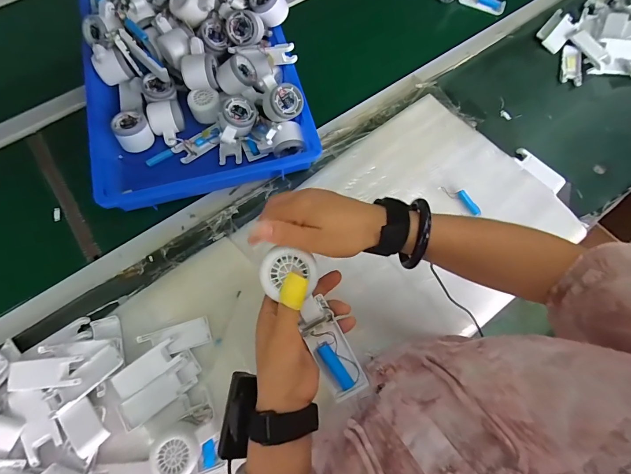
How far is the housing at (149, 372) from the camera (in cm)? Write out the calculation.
Opposite edges: (112, 384), (173, 340)
Real span ≈ 10.7 cm
Apparent span = √((173 - 112)² + (384 - 340)²) = 75 px
Focal length ≈ 350 px
Depth = focal length × real span / apparent span = 350 × 10.7 / 75 = 49.9 cm
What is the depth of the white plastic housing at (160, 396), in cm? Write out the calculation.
Opposite edges: (123, 420), (196, 361)
Real span ≈ 13.4 cm
Apparent span = √((196 - 123)² + (420 - 361)²) = 94 px
Depth = focal length × real span / apparent span = 350 × 13.4 / 94 = 49.9 cm
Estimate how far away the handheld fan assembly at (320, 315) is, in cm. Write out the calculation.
Opposite edges: (275, 246), (342, 400)
Real span ≈ 16.8 cm
Apparent span = √((342 - 275)² + (400 - 246)²) = 168 px
Depth = focal length × real span / apparent span = 350 × 16.8 / 168 = 35.0 cm
